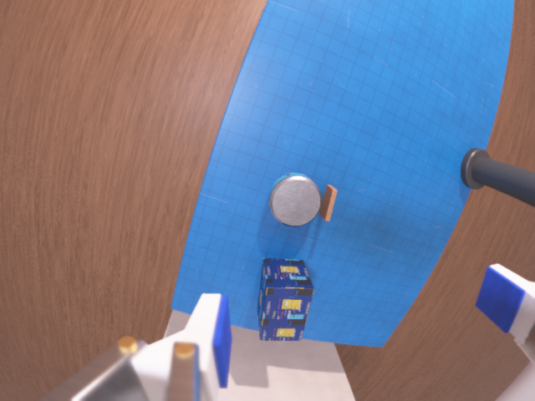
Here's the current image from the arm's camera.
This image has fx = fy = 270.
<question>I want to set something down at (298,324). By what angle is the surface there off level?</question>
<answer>about 0°</answer>
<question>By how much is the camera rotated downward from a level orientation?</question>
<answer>about 72°</answer>
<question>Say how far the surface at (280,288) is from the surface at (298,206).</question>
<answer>about 5.2 inches</answer>
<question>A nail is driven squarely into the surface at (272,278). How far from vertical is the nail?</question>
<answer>about 90°</answer>
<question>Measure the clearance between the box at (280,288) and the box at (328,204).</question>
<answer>about 3.7 inches</answer>
